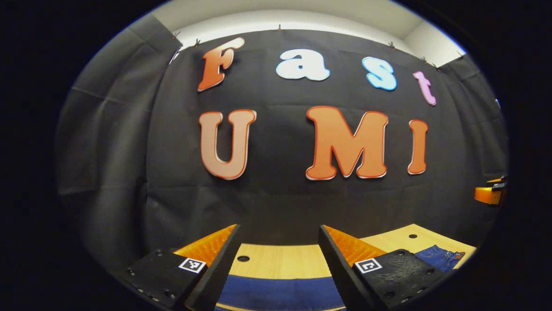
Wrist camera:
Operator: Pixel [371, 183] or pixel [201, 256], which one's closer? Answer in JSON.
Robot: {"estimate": "pixel [201, 256]"}
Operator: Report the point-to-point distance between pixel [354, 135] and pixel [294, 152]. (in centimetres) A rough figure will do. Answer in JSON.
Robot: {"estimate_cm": 26}
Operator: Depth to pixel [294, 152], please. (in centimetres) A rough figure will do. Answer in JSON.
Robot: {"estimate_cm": 59}
